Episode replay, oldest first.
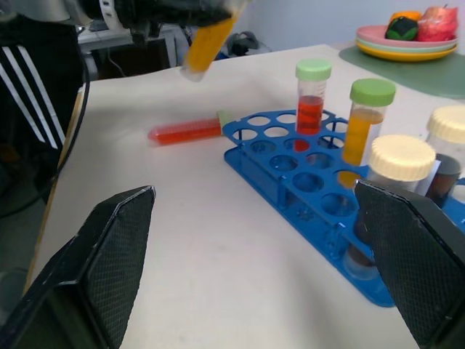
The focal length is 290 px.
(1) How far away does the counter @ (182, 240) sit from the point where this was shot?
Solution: 26.8 centimetres
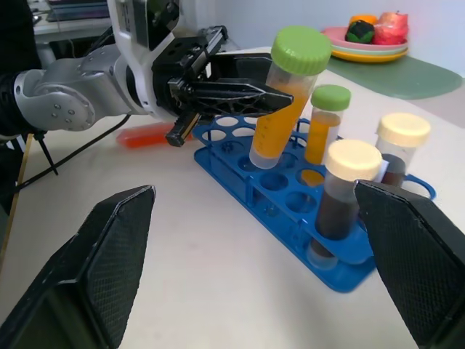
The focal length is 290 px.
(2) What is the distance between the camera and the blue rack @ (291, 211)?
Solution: 24.1 centimetres
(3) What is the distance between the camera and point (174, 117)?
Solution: 23.9 centimetres
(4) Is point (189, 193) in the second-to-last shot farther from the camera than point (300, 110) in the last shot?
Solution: Yes
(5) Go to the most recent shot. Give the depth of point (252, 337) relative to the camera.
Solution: 20.6 centimetres
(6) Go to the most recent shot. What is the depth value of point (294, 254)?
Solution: 26.1 centimetres
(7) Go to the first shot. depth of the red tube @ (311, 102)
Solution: 29.4 centimetres
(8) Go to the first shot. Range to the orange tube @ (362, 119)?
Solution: 24.3 centimetres
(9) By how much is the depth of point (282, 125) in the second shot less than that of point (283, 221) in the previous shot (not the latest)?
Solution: 6.4 centimetres
